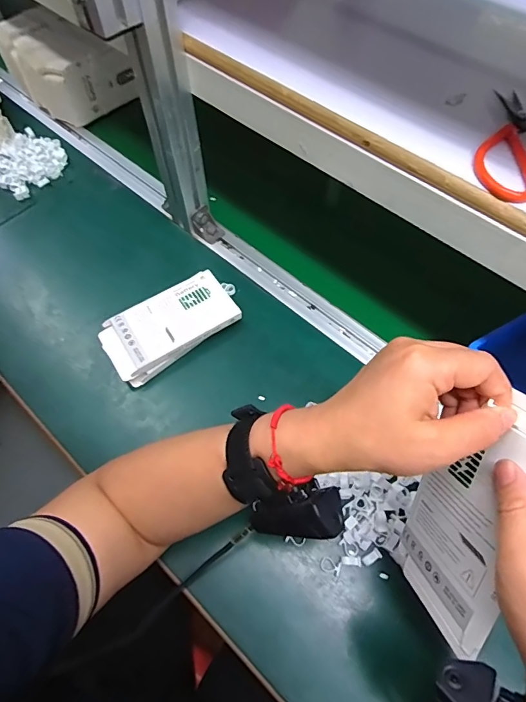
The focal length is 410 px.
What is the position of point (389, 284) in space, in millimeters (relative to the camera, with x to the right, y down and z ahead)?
(250, -132, 817)

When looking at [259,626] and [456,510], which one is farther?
[259,626]

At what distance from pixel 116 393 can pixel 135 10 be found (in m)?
0.36

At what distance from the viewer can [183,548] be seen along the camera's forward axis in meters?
0.38

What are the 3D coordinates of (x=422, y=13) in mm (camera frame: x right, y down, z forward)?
(206, -436, 534)

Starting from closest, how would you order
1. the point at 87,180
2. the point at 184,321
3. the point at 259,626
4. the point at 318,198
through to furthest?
the point at 259,626 → the point at 184,321 → the point at 87,180 → the point at 318,198

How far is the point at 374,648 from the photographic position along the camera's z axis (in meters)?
0.36

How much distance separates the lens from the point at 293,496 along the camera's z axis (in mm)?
295

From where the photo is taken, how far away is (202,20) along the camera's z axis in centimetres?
44.9

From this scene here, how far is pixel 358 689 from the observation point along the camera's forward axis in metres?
0.35

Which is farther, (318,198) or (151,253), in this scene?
(318,198)

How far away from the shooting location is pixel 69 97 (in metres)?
0.64

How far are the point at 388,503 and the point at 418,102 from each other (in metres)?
0.57

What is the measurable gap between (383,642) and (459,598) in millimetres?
135

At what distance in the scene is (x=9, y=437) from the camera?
114.8 centimetres

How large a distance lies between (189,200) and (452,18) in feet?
1.36

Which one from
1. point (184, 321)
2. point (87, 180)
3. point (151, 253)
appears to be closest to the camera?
point (184, 321)

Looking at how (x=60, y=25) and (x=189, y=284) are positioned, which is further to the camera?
(x=60, y=25)

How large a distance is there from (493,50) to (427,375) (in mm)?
570

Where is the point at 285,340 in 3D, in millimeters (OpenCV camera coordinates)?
(28, -13, 497)

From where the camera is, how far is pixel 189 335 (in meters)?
0.47

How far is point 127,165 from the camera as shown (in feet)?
2.24

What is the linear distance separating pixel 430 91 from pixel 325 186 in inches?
8.55
